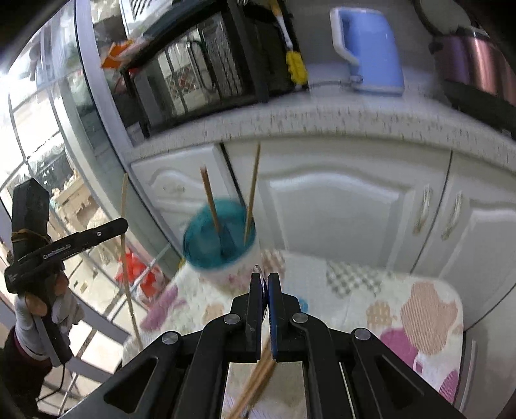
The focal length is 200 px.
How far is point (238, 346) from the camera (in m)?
0.068
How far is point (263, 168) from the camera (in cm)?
39.2
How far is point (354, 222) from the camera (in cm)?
37.5
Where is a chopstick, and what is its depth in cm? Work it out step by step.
Location: (215, 221)
Edge pixels: (202, 167), (218, 232)
Size in pixels = sqrt((218 - 202)**2 + (232 - 167)**2) = 67 px
Real size ~ 11.3 cm
Distance = focal length * real size / size in pixels = 200 * 11.3 / 67 = 33.7 cm
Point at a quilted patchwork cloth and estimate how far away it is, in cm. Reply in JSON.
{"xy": [414, 315], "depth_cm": 22.1}
